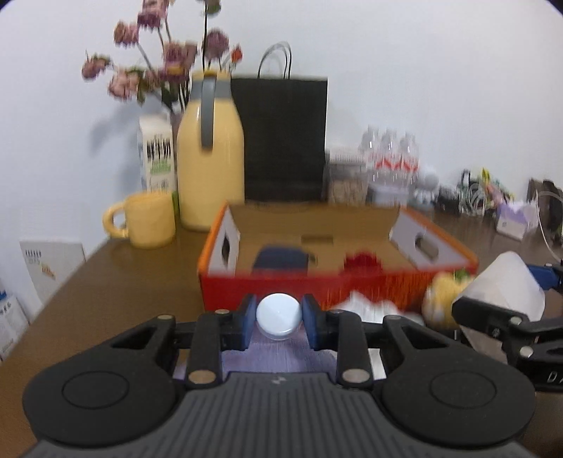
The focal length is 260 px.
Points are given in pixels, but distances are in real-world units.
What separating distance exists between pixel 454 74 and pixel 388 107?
32.3 cm

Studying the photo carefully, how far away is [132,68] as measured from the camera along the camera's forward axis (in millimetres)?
449

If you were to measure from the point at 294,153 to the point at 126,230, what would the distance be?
16.23 inches

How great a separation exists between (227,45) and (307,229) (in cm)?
41.8

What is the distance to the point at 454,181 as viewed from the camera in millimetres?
778

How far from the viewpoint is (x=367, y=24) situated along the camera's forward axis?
56.4 centimetres

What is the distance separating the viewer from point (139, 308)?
0.913 ft

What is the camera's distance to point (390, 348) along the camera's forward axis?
0.080 metres

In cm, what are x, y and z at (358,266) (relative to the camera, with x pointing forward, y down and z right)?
(34.4, 4.2, 10.7)

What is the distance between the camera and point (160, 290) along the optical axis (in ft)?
1.032

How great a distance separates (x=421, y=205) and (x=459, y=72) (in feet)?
1.696

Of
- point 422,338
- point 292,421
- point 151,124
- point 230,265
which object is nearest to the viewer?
point 292,421

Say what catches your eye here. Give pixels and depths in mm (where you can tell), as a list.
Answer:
- red cardboard box [316, 287]
- lilac knit cloth [277, 355]
- small white round cap [278, 316]: 131 mm

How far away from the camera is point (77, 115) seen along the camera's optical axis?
599mm

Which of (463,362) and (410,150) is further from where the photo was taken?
(410,150)

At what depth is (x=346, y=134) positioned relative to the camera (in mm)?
703

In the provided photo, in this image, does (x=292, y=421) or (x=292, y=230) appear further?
(x=292, y=230)

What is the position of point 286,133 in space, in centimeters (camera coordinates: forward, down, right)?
(58.9, -24.1, 1.6)
